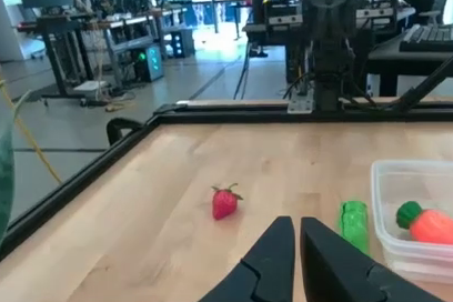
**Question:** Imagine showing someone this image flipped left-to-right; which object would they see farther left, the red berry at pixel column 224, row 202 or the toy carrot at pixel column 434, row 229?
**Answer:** the toy carrot

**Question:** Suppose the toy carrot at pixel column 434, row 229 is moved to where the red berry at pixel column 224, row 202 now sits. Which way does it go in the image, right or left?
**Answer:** left

